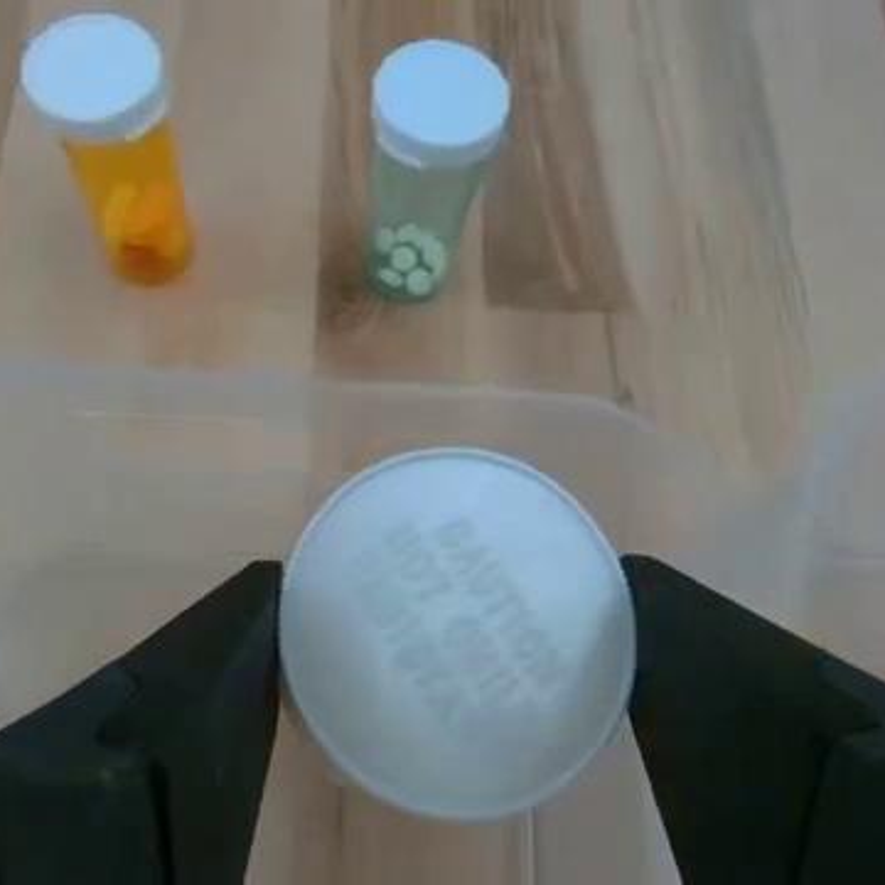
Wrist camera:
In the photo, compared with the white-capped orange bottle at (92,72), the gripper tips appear lower.
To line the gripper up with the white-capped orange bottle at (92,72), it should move 0.06 metres left and 0.07 metres up.
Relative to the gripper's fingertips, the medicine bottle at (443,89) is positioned 0.01 metres right, 0.07 metres up and 0.07 metres forward.
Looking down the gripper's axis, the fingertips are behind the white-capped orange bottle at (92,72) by 0.07 metres.
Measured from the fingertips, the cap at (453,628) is 0.02 metres away.
